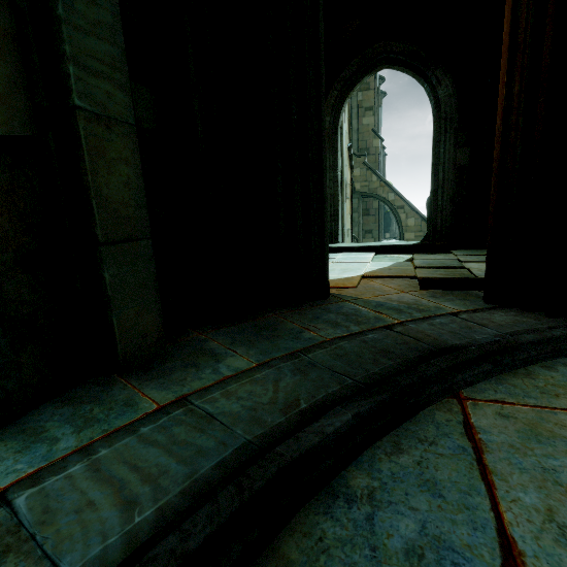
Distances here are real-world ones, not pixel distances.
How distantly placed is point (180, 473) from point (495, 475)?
4.26 ft

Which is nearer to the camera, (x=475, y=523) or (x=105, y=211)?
(x=475, y=523)

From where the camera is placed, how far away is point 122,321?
230 cm

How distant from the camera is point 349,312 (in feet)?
11.3

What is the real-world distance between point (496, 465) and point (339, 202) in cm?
871

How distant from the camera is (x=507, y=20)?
118 inches

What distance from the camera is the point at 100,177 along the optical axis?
83.7 inches

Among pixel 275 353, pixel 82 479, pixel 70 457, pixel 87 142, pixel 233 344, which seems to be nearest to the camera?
pixel 82 479

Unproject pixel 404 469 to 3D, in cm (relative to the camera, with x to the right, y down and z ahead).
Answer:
(52, 80, 140)

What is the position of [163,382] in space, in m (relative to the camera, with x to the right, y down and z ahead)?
(-0.79, 0.65, 2.15)

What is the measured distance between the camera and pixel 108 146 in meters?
2.19

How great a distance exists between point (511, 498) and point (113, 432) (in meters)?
1.78

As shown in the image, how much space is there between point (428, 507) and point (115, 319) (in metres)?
2.06

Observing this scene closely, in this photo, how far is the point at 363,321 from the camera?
3153mm

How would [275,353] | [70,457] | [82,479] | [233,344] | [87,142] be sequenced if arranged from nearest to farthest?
[82,479] → [70,457] → [87,142] → [275,353] → [233,344]

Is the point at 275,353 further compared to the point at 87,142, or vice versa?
the point at 275,353

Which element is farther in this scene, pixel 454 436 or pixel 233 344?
pixel 233 344

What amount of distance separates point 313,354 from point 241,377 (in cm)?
60

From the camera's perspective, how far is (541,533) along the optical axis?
42.9 inches

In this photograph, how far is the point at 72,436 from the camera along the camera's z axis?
1.65m

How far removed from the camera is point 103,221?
2149 millimetres

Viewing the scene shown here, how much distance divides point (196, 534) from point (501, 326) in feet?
9.28

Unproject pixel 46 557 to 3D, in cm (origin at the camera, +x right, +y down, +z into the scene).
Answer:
(-76, 88, 104)
